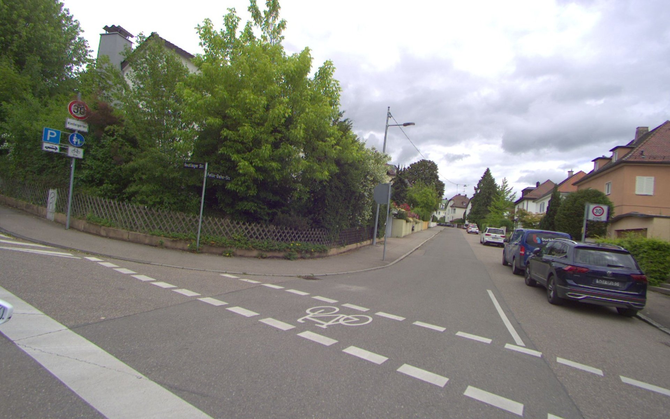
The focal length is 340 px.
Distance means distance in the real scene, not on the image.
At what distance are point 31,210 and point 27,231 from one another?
15.4 feet

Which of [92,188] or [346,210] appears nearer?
[92,188]

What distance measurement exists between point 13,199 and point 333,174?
13204 millimetres

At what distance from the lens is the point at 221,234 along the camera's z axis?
38.1 ft

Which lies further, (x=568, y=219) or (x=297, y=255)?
(x=568, y=219)

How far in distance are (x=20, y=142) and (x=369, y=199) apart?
14.7 metres

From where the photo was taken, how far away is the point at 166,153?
38.8 feet

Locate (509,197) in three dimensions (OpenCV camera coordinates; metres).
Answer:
(35.28, -4.18, 70.26)

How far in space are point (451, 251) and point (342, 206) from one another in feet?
36.6

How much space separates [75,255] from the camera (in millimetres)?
8009

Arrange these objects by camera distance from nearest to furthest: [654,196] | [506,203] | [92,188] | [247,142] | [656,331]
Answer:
[656,331], [247,142], [92,188], [654,196], [506,203]

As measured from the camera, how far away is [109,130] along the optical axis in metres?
11.6

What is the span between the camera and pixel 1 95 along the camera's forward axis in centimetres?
1533

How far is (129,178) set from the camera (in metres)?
11.8

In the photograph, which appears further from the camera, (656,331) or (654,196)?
(654,196)

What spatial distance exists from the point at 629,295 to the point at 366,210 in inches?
426

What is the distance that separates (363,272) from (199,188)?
7.76 metres

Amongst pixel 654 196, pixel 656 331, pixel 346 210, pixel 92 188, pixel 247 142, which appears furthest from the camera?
pixel 654 196

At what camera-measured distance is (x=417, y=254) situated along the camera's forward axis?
19.5m

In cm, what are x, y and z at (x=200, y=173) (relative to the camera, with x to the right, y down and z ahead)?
(-462, -147, 1167)

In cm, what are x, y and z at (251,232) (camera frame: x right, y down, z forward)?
(-279, 41, 1133)

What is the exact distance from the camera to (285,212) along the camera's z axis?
40.9 feet

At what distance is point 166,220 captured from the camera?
10.7m
